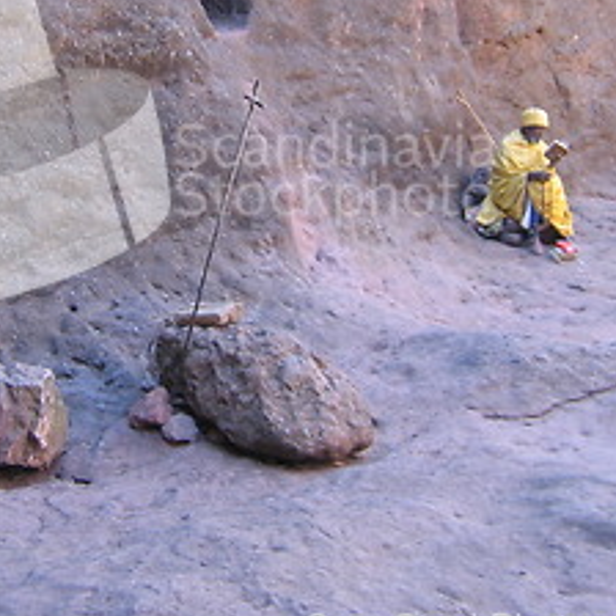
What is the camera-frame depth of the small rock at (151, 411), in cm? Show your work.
Opposite edges: (129, 410), (174, 410)
Real size parallel to the image plane ~ 17.5 cm
Size in pixels = 174 - 129 = 45 px
Focal length ~ 1290 px
Distance from the camera = focal length * real size / size in pixels = 1290 * 17.5 / 45 = 501.7 cm
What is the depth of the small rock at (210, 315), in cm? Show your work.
Opposite edges: (171, 316), (242, 312)
Real size parallel to the image plane ~ 29.2 cm
Size in pixels = sqrt((242 - 171)**2 + (316 - 312)**2) = 71 px
Distance from the camera = focal length * real size / size in pixels = 1290 * 29.2 / 71 = 530.5 cm
